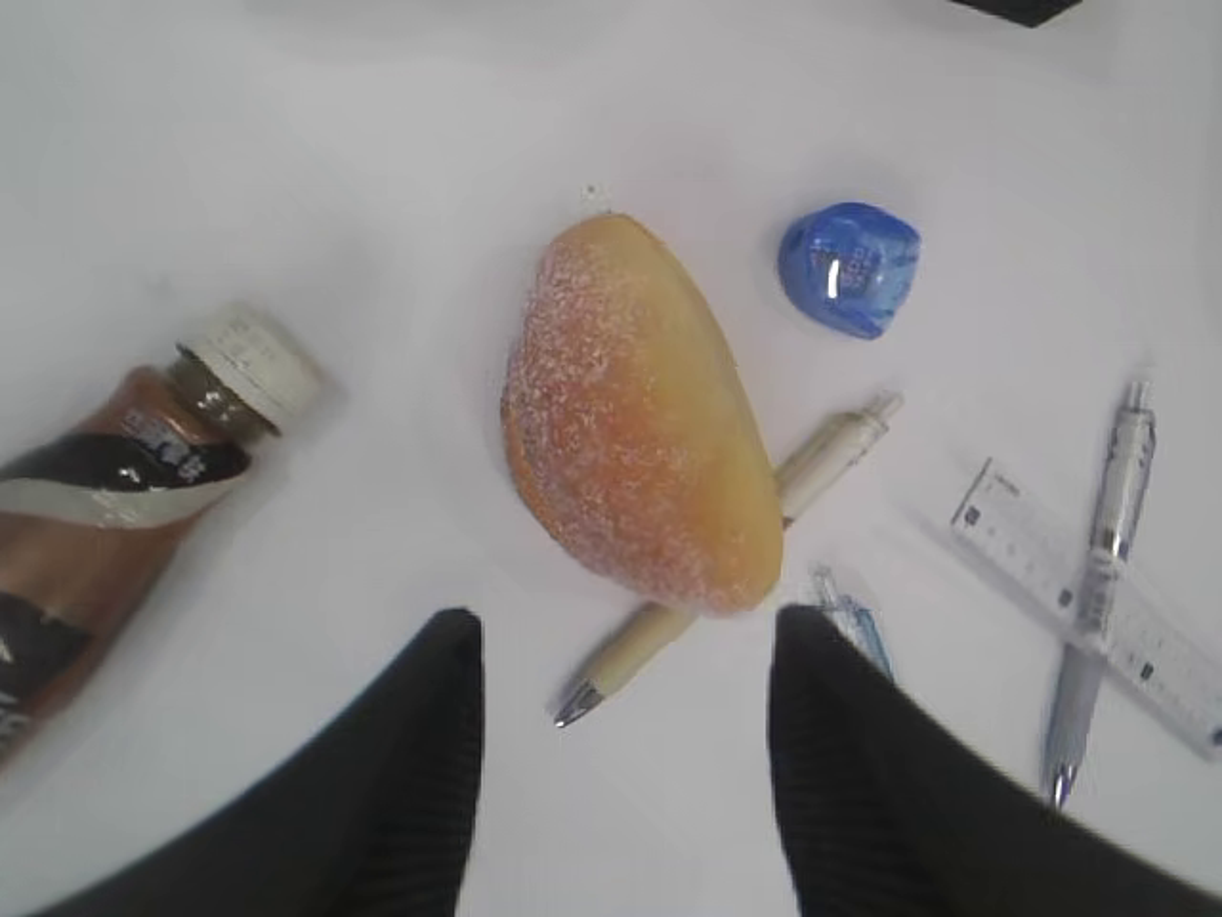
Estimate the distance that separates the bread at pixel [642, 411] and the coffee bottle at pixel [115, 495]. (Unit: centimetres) About 11.9 centimetres.
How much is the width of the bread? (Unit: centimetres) About 6.8 centimetres.
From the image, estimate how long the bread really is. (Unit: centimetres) About 10.0 centimetres.
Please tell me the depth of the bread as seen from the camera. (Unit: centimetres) About 22.0 centimetres.
